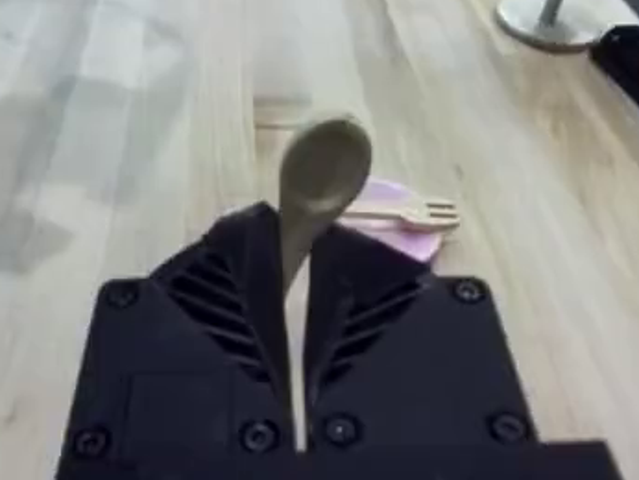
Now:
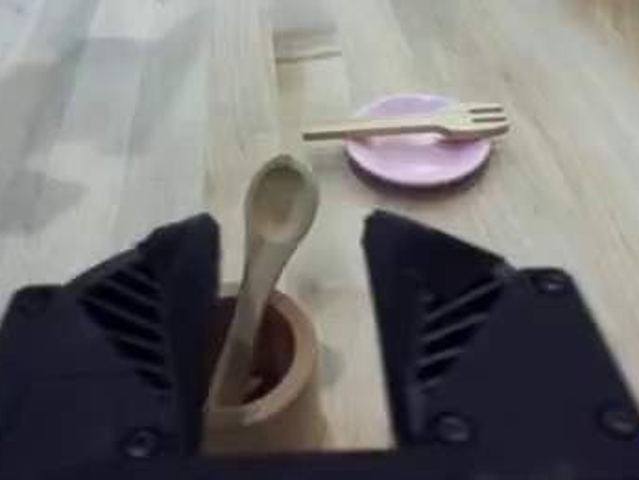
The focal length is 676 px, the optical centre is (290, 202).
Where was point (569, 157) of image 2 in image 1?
[505, 255]
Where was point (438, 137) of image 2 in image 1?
[397, 225]
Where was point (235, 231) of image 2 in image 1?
hidden
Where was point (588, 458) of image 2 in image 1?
on the gripper
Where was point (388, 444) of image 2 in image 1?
out of view
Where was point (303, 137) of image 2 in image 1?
hidden
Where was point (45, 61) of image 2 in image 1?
[33, 95]
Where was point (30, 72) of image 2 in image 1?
[19, 105]
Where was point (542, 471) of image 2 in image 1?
on the gripper
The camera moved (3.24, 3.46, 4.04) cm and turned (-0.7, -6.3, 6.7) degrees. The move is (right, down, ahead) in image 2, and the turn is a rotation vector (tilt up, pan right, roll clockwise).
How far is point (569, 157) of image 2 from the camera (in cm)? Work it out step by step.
Match in image 1: (505, 255)
Lens distortion: small
Corrected for the turn = (505, 255) rotated by (0.7, 6.3, -6.7) degrees = (594, 218)
Parallax in y = 218 - 157 = 61 px
Pixels from centre = 218 - 202 = 16 px
Depth = (focal length · move down - pixels from centre · move ahead) / parallax = (676 · 3.46 - 16 · 4.04) / 61 = (2338.96 - 64.64) / 61 = 2274.32 / 61 = 37.3 cm
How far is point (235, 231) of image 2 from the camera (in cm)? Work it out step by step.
Match in image 1: hidden, so can't triangulate
Estimated depth ≈ 34.6 cm
